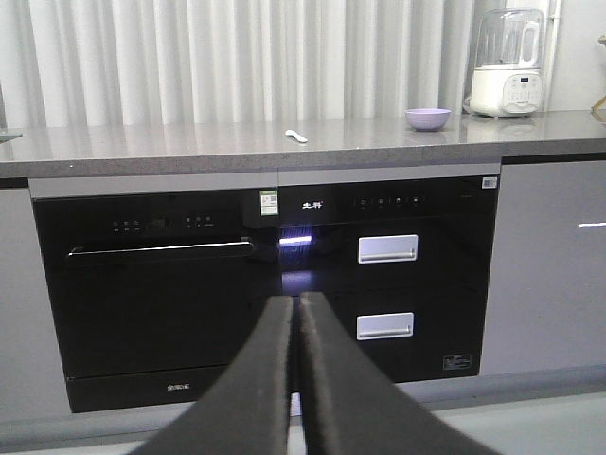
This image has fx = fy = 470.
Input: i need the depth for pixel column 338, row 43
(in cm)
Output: Around 169.8 centimeters.
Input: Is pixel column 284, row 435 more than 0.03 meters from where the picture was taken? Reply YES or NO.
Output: YES.
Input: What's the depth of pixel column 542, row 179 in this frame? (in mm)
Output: Looks like 1257 millimeters.
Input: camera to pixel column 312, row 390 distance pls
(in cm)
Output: Looks like 9.2 centimeters.
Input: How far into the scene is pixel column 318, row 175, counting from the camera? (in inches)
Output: The depth is 46.7 inches.
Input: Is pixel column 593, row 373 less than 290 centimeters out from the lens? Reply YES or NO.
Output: YES.
